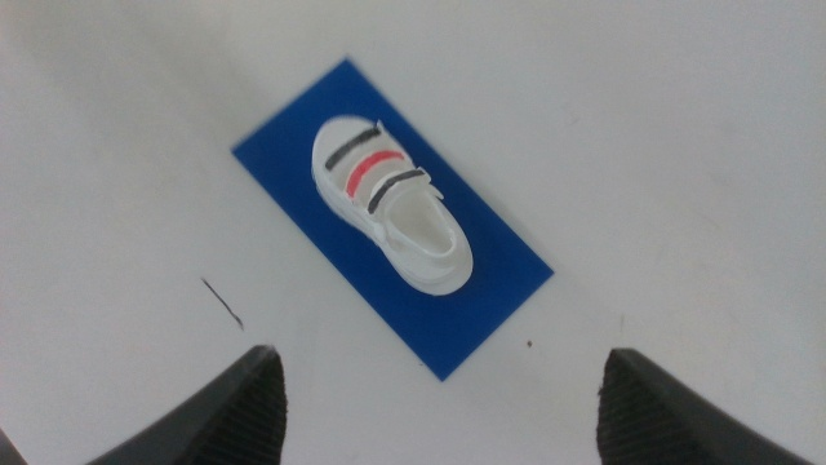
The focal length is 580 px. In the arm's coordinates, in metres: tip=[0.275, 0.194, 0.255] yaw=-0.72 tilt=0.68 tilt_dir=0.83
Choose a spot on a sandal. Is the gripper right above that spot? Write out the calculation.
Sandal: pixel (394, 208)
Going straight down, the gripper lands at: (417, 417)
Gap right in the image: about -0.015 m
Gap up in the image: about 0.112 m
Image right, in the arm's axes = (cos(yaw), sin(yaw)) = (cos(-0.72), sin(-0.72)) = (0.752, -0.659)
Image up, in the arm's axes = (-sin(yaw), cos(yaw)) = (0.659, 0.752)
Move = gap right * image right + gap up * image up = -0.015 * (0.752, -0.659) + 0.112 * (0.659, 0.752) = (0.063, 0.094) m
Target = tip + move = (0.275, 0.194) + (0.063, 0.094) = (0.338, 0.288) m
Distance to move = sqrt(0.063^2 + 0.094^2) = 0.113 m
Lined up (within 0.02 m)? 0.113 >= 0.02, so no
